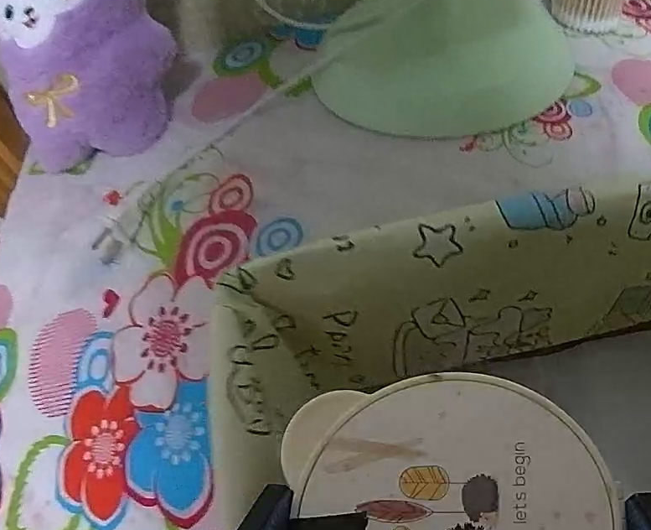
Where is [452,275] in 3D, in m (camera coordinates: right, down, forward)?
(0.035, 0.003, 0.142)

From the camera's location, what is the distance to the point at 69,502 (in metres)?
0.223

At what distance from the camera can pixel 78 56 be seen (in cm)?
28.5

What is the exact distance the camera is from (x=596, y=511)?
8.7cm

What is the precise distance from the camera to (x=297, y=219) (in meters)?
0.275

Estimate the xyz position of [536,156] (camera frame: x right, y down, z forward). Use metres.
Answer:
(0.112, -0.063, 0.262)

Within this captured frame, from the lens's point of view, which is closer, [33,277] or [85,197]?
[33,277]

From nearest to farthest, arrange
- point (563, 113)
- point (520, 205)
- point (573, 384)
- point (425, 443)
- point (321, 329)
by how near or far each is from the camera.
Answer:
point (425, 443)
point (520, 205)
point (321, 329)
point (573, 384)
point (563, 113)

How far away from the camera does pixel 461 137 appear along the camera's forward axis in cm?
28.1

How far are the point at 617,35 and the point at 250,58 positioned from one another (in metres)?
0.275

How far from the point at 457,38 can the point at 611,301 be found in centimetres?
20.9

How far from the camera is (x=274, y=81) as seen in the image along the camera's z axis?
1.147 feet

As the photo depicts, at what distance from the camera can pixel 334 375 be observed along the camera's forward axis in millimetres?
181

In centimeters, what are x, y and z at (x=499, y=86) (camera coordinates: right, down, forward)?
(9.6, -10.9, 28.0)

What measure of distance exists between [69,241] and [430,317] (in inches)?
10.56

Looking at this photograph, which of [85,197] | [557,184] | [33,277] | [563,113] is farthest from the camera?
[85,197]

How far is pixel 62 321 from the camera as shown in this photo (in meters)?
0.284

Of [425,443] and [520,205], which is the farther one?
[520,205]

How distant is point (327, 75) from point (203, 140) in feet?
0.295

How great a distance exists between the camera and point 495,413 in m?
0.104

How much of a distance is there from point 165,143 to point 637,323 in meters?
0.310

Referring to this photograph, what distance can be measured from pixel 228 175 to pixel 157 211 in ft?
0.159

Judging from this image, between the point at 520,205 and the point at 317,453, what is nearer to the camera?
the point at 317,453
